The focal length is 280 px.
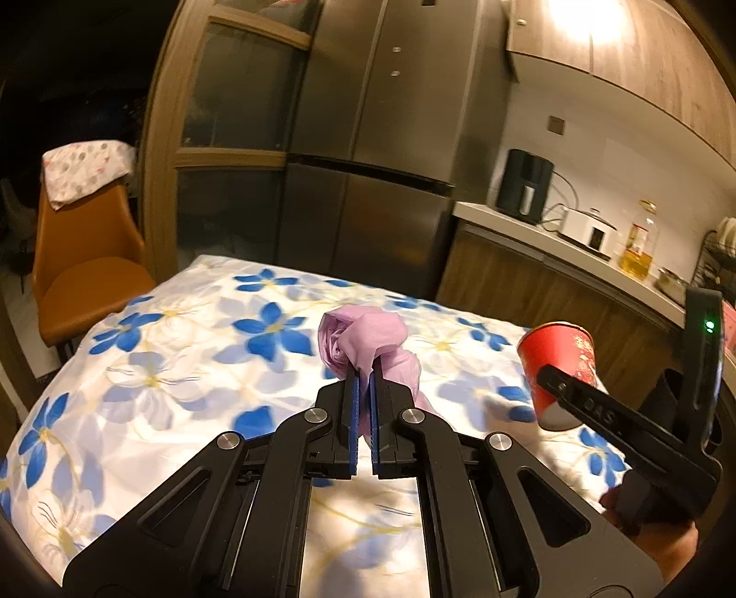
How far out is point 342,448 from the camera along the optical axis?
0.232 feet

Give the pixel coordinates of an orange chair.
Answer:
[78, 257]

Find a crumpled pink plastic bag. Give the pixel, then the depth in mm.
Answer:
[368,341], 113 mm

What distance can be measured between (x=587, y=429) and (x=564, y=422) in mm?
160

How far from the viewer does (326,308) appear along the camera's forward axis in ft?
1.262

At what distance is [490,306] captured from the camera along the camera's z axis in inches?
35.48

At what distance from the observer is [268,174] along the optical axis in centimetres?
111.1

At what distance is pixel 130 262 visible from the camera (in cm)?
73.7

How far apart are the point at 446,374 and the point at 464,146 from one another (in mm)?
741

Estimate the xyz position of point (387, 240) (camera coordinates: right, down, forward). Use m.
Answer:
(0.075, -0.171, 0.915)

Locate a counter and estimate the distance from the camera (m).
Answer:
(574, 251), 0.681 m

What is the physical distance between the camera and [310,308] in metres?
0.376

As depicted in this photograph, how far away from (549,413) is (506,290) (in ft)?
2.526

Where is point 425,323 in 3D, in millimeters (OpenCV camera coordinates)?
(88, 45, 401)

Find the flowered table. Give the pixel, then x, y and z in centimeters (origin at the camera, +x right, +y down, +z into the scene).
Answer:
(183, 358), at (-17.8, 6.5, 22.8)

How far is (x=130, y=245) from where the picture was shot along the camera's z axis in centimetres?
73.0

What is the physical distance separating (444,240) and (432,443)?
2.929 feet

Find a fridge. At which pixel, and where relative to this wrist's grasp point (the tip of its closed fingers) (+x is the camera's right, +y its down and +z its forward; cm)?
[368, 161], offset (1.2, -47.4, 73.5)

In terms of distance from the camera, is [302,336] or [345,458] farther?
[302,336]

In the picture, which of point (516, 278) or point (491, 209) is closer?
point (516, 278)

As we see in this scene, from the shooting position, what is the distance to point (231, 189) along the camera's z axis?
100.5 centimetres

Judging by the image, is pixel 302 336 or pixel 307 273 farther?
pixel 307 273
